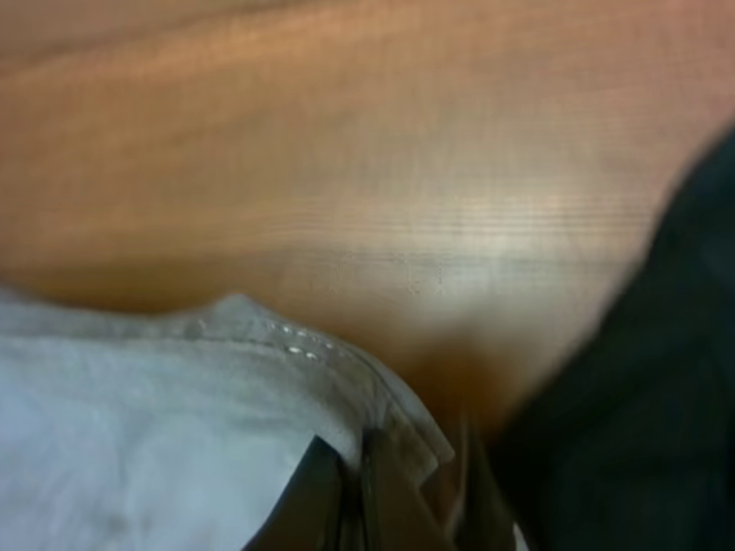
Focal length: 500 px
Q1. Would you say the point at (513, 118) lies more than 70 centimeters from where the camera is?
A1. No.

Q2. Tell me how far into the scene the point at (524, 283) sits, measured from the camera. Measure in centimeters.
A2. Roughly 27.0 centimeters.

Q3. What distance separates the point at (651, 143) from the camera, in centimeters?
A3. Roughly 26.0 centimeters.

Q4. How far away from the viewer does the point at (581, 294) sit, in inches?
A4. Roughly 10.4 inches.

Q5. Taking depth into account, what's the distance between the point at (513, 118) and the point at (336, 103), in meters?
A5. Roughly 0.105 meters.

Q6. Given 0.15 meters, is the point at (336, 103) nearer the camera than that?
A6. No.

